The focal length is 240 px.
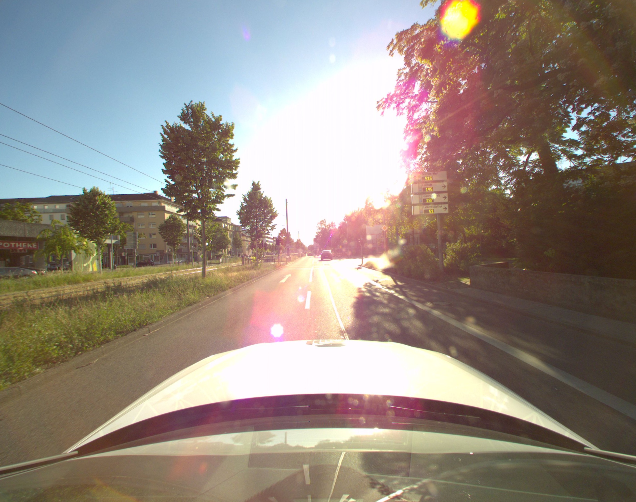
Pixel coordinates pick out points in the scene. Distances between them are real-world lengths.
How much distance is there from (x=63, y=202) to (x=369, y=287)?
8819 centimetres

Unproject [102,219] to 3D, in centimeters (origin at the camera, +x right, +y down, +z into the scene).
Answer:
(-1741, -237, 1886)

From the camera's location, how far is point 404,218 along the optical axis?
23.1m

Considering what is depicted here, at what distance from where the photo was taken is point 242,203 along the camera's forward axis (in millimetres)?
20242

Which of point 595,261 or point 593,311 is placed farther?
point 595,261

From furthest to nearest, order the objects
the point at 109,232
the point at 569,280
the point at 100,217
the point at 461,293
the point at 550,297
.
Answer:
the point at 109,232, the point at 100,217, the point at 461,293, the point at 550,297, the point at 569,280

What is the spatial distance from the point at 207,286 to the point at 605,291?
11.1 m

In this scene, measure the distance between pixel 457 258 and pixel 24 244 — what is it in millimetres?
48736

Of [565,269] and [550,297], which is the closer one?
[550,297]

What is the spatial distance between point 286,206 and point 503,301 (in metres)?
33.9

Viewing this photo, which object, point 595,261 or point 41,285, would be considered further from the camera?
point 41,285

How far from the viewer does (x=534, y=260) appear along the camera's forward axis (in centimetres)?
720

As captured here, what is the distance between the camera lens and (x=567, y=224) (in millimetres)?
6264

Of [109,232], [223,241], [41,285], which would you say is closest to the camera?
[41,285]

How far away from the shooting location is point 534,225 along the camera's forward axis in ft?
23.3

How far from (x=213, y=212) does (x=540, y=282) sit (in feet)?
38.0

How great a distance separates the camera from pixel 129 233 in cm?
4006

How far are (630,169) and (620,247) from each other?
3.88 m

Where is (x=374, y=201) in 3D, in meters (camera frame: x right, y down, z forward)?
(5.07, -4.58, 23.18)

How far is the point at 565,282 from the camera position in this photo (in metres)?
5.42

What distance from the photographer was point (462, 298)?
7477mm

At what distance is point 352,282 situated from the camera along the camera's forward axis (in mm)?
11830

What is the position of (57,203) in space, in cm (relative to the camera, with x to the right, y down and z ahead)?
(-6925, -1191, 6222)
